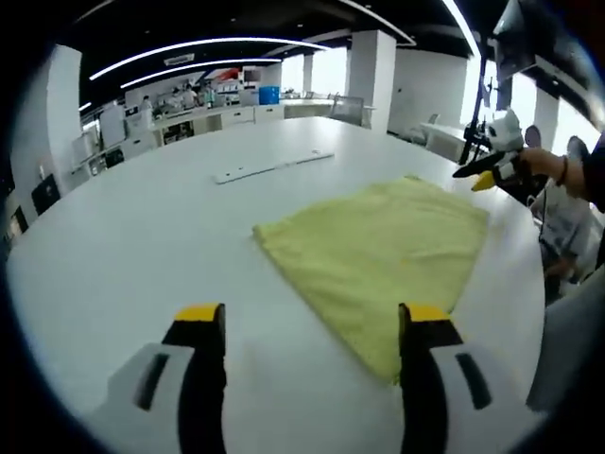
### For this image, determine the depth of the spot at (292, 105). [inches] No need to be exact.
Approx. 91 in.

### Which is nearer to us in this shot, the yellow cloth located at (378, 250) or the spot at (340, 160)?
The yellow cloth located at (378, 250).

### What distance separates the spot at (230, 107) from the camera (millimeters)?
Approx. 2178 mm.

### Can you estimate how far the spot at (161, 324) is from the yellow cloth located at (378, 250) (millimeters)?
Approx. 246 mm.

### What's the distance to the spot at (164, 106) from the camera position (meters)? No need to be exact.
Approx. 3.21 m.

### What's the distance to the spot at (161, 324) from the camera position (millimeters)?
Approx. 133 mm.

